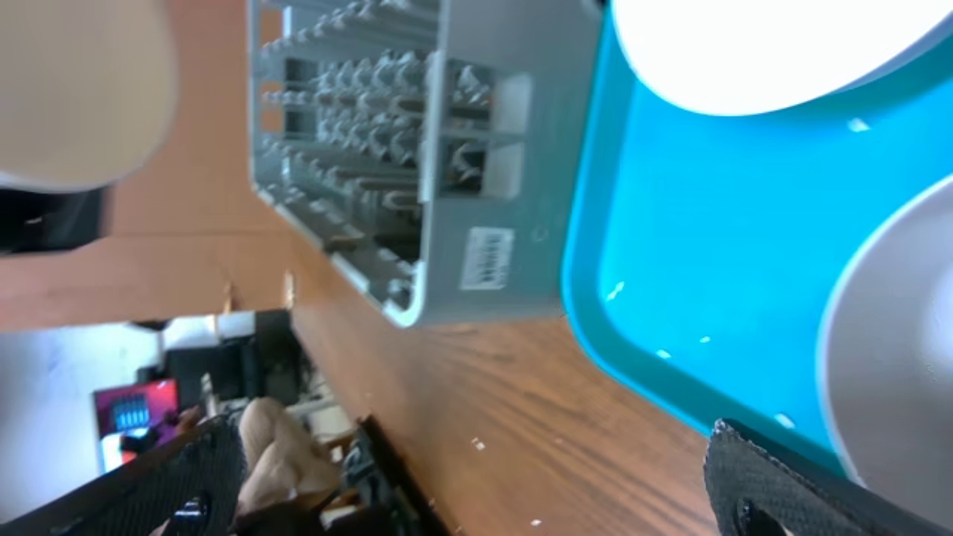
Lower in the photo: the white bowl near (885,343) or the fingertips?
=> the fingertips
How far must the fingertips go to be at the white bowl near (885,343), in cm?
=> 13.2
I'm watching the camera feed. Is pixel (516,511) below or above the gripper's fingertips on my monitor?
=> below
